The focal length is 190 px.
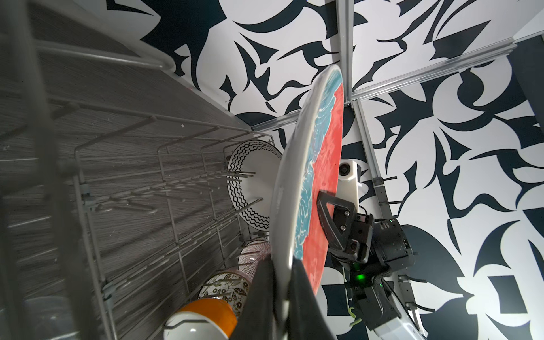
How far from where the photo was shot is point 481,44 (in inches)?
24.31

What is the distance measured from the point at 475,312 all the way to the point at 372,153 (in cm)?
54.2

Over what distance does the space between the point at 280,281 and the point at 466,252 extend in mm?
831

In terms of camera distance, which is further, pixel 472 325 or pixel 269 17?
pixel 472 325

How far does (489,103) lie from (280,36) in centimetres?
73.8

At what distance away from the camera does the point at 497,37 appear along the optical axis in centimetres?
59.9

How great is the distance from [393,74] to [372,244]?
0.64 metres

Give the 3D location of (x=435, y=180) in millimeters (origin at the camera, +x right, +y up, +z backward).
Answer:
(545, -56, -657)

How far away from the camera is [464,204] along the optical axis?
2.042 feet

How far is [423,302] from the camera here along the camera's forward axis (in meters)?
0.62

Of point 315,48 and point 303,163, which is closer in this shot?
point 303,163

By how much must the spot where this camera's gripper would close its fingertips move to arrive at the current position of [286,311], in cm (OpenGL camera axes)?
(0.3, 0.3, 3.0)

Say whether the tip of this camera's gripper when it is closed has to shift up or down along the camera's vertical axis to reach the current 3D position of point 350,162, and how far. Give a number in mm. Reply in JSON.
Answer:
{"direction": "up", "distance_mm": 53}

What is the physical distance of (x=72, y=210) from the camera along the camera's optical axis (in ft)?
0.77

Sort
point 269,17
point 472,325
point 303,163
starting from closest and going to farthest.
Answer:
point 303,163 → point 269,17 → point 472,325

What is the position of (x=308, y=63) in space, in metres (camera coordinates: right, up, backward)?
(0.095, 0.280, -0.571)

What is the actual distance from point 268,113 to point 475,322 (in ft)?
3.08

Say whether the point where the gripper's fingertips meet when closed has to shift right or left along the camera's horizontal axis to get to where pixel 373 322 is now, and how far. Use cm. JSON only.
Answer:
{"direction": "right", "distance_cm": 15.7}

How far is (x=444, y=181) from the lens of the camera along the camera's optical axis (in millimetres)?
647

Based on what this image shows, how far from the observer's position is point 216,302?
0.28m

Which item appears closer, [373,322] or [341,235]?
[341,235]

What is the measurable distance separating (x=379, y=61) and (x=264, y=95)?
39.0 centimetres

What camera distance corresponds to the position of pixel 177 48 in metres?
0.42

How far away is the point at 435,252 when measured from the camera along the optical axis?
628mm

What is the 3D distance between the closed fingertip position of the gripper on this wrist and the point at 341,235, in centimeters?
18.1

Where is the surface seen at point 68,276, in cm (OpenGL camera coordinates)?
(-24.1, -12.2, -21.9)

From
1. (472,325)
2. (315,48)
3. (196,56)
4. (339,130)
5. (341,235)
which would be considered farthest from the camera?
(472,325)
